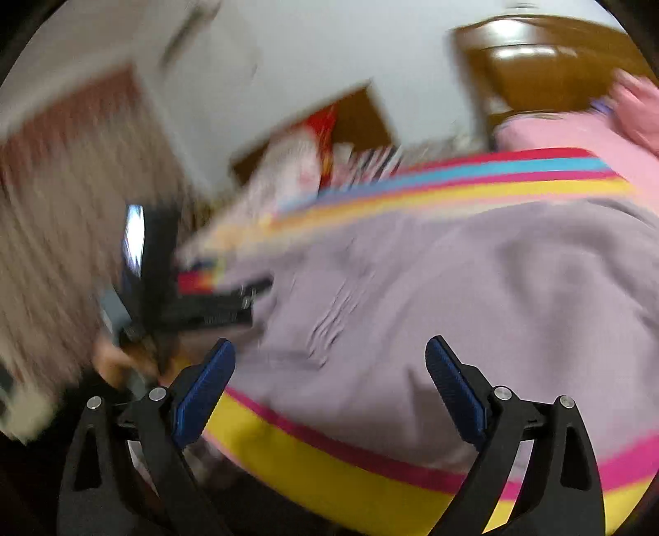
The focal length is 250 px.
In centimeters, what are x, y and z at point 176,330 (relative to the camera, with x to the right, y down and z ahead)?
(-12.9, 4.7, 18.0)

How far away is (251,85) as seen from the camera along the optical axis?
4.876ft

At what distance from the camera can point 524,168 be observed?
30.1 cm

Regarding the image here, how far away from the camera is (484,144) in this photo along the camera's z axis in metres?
1.002

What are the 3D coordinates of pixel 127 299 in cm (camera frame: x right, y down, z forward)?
(-16.1, 2.1, 15.3)

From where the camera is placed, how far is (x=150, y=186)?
1821 mm

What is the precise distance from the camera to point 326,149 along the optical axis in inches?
54.09

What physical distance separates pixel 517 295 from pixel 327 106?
5.544ft

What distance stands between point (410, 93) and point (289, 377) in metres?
1.600

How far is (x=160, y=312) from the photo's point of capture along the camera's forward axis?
6.78 inches

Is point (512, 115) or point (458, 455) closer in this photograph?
point (458, 455)

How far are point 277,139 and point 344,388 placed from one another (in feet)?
5.307

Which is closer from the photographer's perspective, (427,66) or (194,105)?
(427,66)

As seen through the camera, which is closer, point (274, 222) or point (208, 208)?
point (274, 222)

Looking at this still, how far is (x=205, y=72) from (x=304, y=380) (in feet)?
8.008

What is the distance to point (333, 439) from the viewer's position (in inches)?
5.78

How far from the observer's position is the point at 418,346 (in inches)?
6.75

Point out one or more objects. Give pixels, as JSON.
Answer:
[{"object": "patterned curtain", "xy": [49, 247]}]
